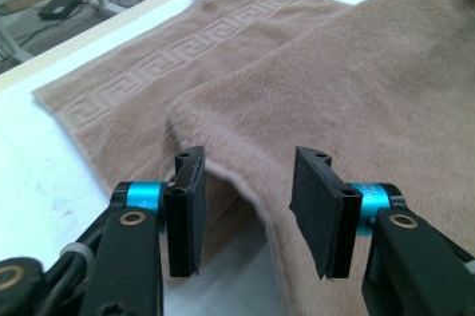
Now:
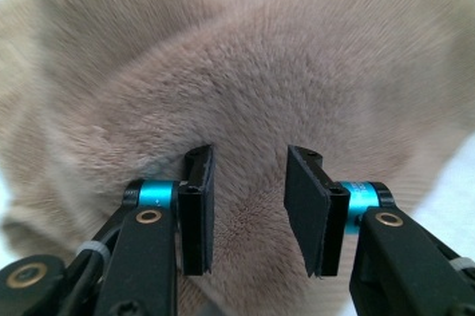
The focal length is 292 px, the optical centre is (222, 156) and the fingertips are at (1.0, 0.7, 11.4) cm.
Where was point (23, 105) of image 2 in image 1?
[106, 132]
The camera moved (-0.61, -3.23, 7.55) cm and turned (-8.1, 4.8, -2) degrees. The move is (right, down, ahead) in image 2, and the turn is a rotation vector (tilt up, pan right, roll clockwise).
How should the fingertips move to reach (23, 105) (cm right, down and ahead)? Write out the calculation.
In image 1: (106, 132)
Lens distortion: small
Corrected for the turn = (106, 132) rotated by (8.1, -4.8, 2) degrees = (75, 83)
Shift in x = 75 - 23 = 52 px
Pixels from centre = 75 - 222 = -147 px
Depth = (focal length · move right - pixels from centre · move ahead) / shift = (292 · (-0.61) - (-147) · 7.55) / 52 = (-178.12 - (-1109.85)) / 52 = 931.73 / 52 = 17.9 cm
Right of the camera ≈ -12.4 cm
Down from the camera ≈ -3.2 cm
From the fingertips = (right, down, depth) - fingertips = (-12.4, -3.2, 17.9) - (1.0, 0.7, 11.4) = (-13.4, -3.9, 6.5) cm
Between the fingers? no
